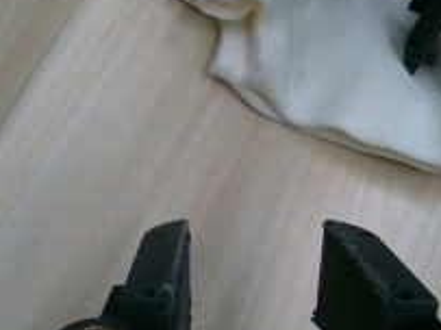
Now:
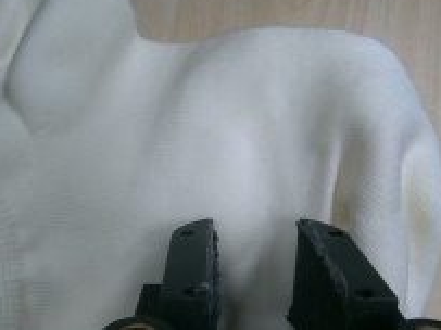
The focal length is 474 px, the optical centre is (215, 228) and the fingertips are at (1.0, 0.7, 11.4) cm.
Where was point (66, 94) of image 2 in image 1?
out of view
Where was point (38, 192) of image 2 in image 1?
[309, 25]
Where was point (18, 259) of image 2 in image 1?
[291, 55]
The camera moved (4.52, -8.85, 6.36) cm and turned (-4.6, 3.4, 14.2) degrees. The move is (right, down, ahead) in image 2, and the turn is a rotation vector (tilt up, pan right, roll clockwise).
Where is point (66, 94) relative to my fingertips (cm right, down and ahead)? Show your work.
In image 1: out of view, so can't triangulate
Estimated depth ≈ 11.2 cm
Right of the camera = (x − centre x) × depth ÷ focal length = (66 − 215) × 11.2 ÷ 474 = -3.5 cm
Down from the camera = (y − centre y) × depth ÷ focal length = (94 − 228) × 11.2 ÷ 474 = -3.2 cm
Offset = (right, down, depth) − fingertips = (-3.5, -3.2, 11.2) − (1.0, 0.7, 11.4) = (-4.5, -3.9, -0.2) cm
Between the fingers? no
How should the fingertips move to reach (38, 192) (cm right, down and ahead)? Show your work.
In image 1: (309, 25)
Lens distortion: small
With the camera's turn undone = (309, 25) rotated by (4.6, -3.4, -14.2) degrees = (225, -34)
Shift in y = -34 − 192 = -226 px
Pixels from centre = -34 − 228 = -262 px
Depth = (focal length × move down − pixels from centre × move ahead) ÷ shift = (474 × (-8.85) − (-262) × 6.36) ÷ (-226) = (-4194.9 − (-1666.32)) ÷ (-226) = -2528.58 ÷ (-226) = 11.2 cm
Right of the camera = (x − centre x) × depth ÷ focal length = (38 − 215) × 11.2 ÷ 474 = -4.2 cm
Down from the camera = (y − centre y) × depth ÷ focal length = (192 − 228) × 11.2 ÷ 474 = -0.9 cm
Offset = (right, down, depth) − fingertips = (-4.2, -0.9, 11.2) − (1.0, 0.7, 11.4) = (-5.2, -1.6, -0.2) cm
Between the fingers? no
